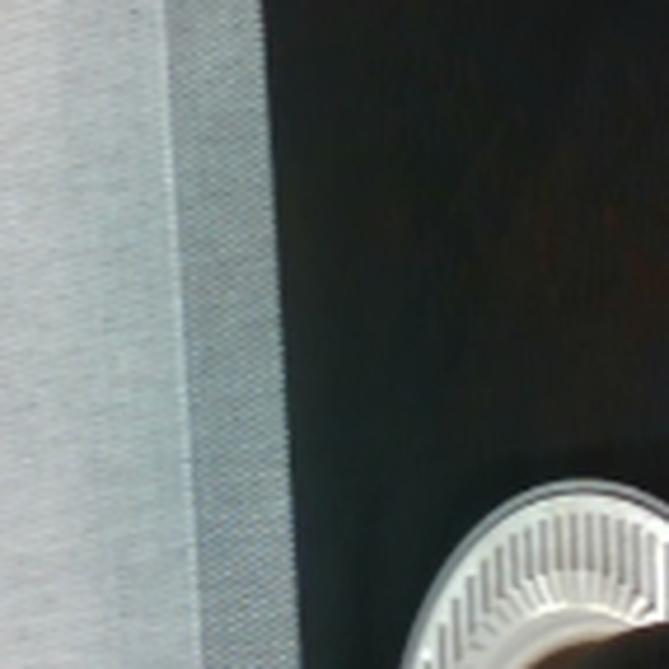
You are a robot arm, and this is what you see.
[INFO] distance camera to point (465, 147) (cm): 47.3
[INFO] camera-to-point (63, 58) distance (cm): 49.2
[INFO] point (465, 147) to point (559, 582) dist (cm): 12.5
